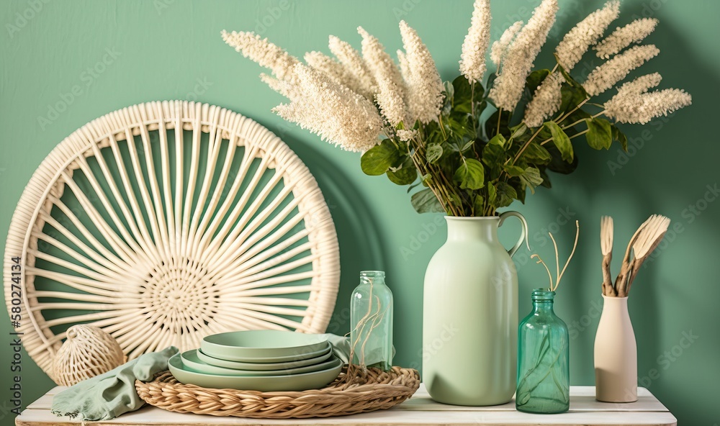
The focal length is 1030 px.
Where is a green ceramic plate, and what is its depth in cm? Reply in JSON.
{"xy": [254, 381], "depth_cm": 150.5}
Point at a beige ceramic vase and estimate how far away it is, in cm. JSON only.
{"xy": [615, 353], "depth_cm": 163.2}
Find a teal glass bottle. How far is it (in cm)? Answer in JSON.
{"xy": [542, 359], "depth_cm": 155.9}
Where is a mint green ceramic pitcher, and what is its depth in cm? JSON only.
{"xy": [471, 315], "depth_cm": 158.6}
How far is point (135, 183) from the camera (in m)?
1.85
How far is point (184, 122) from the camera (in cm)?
182.5
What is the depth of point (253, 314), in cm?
180.4
